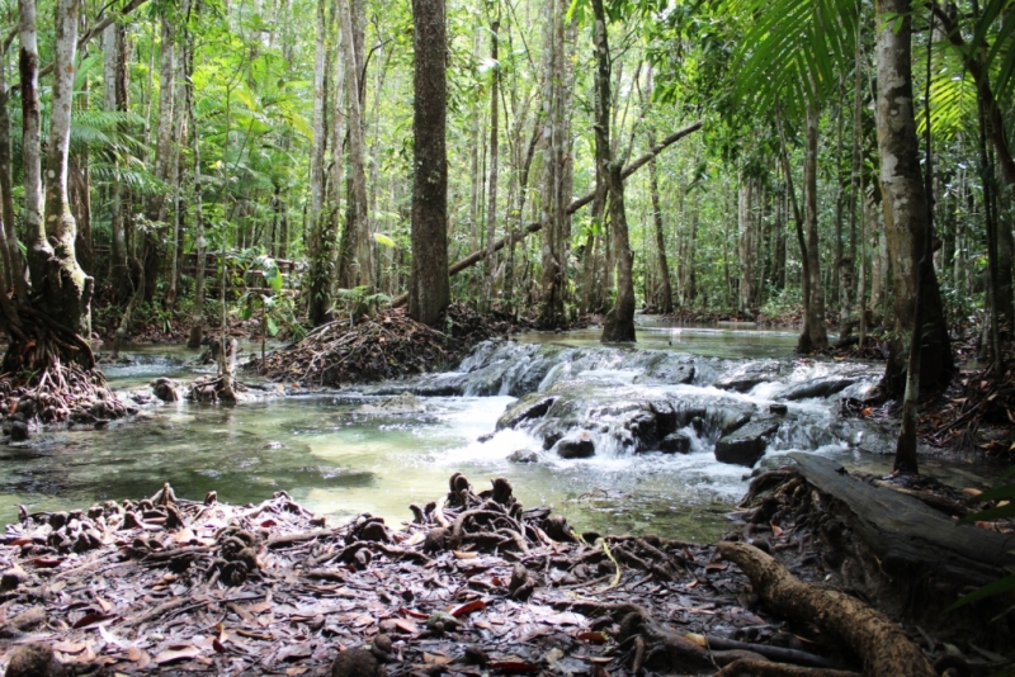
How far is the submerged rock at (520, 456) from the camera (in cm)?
719.1
